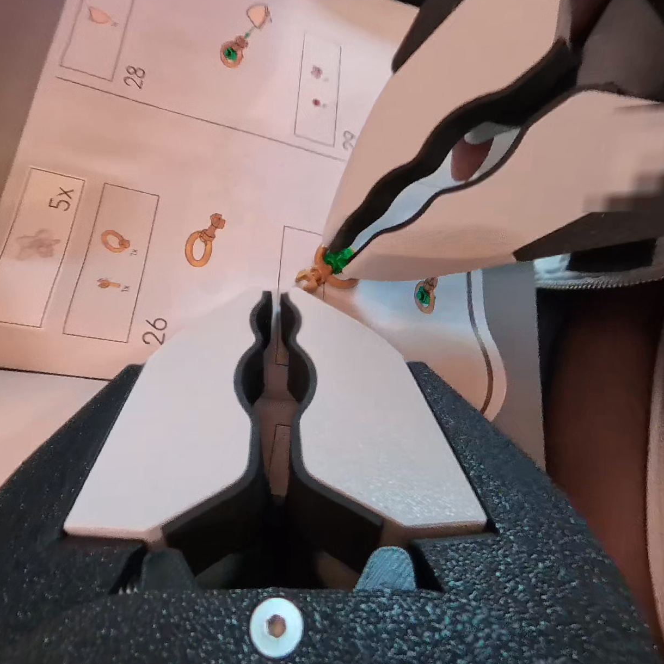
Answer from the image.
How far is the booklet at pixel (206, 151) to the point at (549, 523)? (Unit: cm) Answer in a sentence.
My estimate is 14.9 centimeters.

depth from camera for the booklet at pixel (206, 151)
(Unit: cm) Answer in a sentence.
The camera is 15.5 centimeters from the booklet at pixel (206, 151).

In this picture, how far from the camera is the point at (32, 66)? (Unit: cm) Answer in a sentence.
It's roughly 13.5 centimeters from the lens.

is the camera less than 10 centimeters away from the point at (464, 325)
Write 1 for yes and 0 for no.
0

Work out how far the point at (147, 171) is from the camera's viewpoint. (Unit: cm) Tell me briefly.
About 14.3 centimeters from the camera.

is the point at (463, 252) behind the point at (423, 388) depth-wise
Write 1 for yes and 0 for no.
1

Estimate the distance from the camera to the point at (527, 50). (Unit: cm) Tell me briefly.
About 11.1 centimeters from the camera.

